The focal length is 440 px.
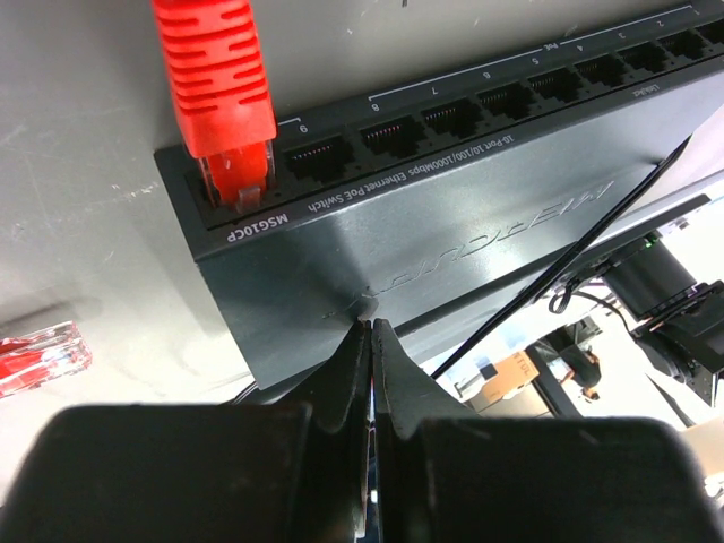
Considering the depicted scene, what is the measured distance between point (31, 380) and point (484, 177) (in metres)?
0.118

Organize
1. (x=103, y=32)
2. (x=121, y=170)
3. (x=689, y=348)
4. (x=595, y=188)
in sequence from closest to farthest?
(x=103, y=32) → (x=121, y=170) → (x=595, y=188) → (x=689, y=348)

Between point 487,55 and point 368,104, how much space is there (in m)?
0.035

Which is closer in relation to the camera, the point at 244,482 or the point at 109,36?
the point at 244,482

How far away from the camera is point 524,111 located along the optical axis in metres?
0.099

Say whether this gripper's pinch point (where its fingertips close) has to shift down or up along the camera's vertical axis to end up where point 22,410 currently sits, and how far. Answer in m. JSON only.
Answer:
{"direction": "down", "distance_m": 0.025}

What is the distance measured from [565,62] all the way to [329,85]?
2.29 inches

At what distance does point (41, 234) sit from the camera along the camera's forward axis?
85mm

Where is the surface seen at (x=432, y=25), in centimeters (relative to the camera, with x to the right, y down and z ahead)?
(1.3, -5.0, 8.8)

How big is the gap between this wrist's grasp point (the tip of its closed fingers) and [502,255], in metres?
0.057

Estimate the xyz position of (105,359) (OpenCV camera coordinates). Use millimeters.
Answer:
(-83, 28, 139)

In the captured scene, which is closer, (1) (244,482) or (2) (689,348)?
(1) (244,482)

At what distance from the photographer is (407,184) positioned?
0.283 ft

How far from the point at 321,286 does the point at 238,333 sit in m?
0.023

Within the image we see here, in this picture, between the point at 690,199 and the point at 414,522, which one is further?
the point at 690,199

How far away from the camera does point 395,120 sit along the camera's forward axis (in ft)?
0.298

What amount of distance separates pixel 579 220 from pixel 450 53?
0.103 meters

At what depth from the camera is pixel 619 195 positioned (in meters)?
0.170

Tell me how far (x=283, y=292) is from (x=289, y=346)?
39mm

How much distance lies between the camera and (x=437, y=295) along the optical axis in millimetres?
167

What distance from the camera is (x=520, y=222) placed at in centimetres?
14.0

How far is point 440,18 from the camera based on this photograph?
0.088 meters

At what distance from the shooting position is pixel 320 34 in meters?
0.077

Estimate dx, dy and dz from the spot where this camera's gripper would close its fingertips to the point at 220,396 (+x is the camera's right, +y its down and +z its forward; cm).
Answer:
(-7.8, 4.6, 8.1)

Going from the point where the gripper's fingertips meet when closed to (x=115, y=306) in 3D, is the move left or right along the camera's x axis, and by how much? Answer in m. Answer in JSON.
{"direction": "left", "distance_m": 0.068}

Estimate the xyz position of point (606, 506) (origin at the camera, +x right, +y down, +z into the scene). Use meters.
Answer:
(0.016, 0.015, 0.028)

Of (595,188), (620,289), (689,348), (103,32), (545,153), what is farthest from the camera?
(620,289)
